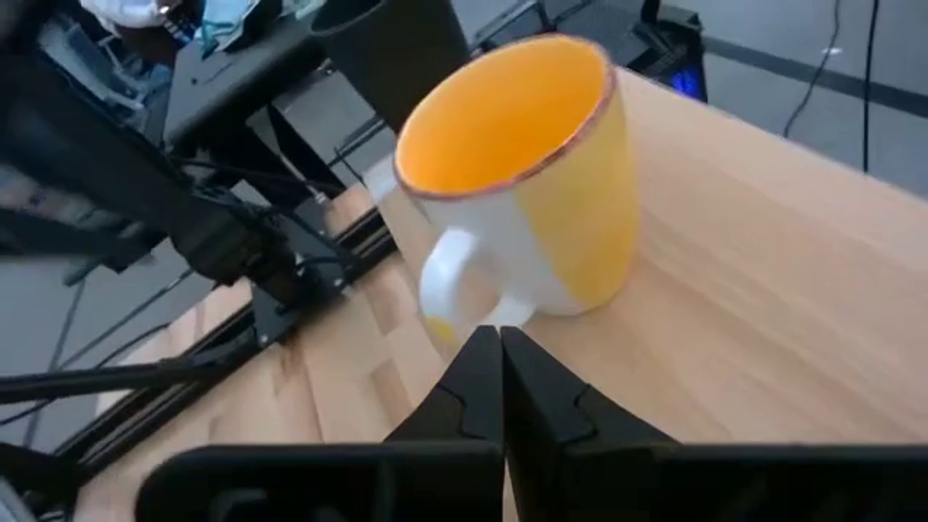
Q: teleop here, will the mug at column 487, row 150 fit between the pads at 20 centimetres open? (yes/no)
A: yes
Q: how far away is the mug at column 487, row 150 from the camera in this shot
Tell me briefly.
A: I'd estimate 20.7 centimetres.
Q: Before I go further, how long is the mug at column 487, row 150? Tell me briefly.
A: Somewhere around 11.4 centimetres.
